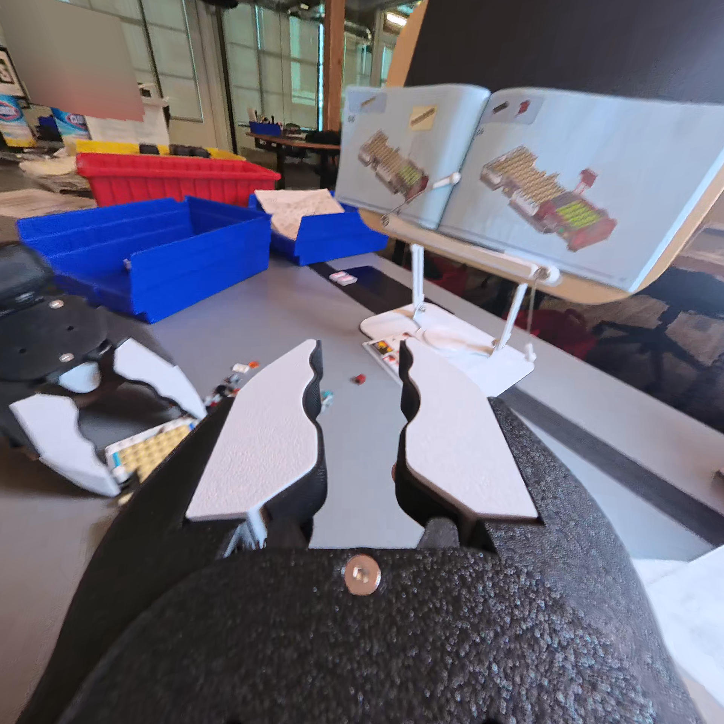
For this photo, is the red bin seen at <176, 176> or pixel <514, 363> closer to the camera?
pixel <514, 363>
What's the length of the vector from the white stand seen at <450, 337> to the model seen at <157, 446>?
38.3 cm
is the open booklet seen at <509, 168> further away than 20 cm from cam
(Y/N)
Y
